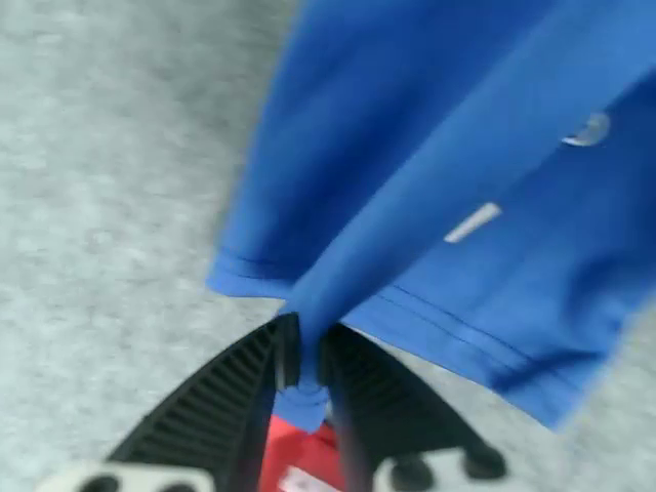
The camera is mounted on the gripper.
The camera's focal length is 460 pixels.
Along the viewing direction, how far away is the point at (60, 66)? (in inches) 7.6 in
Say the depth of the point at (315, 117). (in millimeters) 159 mm
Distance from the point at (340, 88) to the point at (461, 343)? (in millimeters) 101 mm
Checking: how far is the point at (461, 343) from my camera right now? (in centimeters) 17.1 cm
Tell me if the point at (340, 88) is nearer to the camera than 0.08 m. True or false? False
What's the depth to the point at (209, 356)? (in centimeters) 22.1 cm
